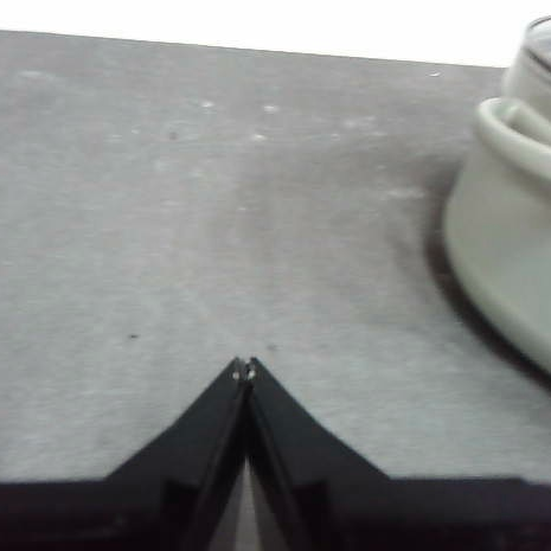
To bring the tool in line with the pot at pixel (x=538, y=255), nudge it right.
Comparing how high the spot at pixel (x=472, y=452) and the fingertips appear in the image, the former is lower.
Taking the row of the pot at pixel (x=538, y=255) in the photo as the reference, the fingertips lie below it.
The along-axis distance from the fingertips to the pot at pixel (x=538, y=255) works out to 11.4 centimeters.
